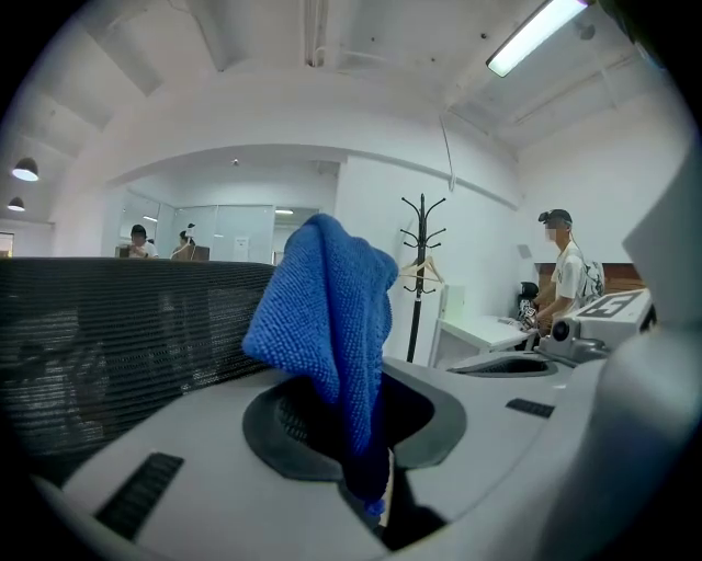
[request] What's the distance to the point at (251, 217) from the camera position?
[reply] 9.5 ft
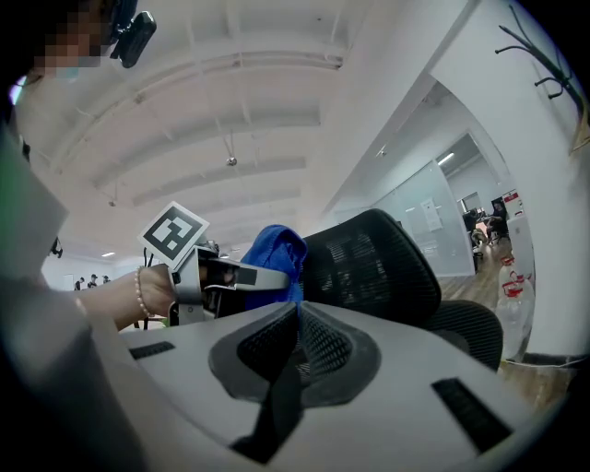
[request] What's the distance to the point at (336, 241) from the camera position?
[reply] 0.7 ft
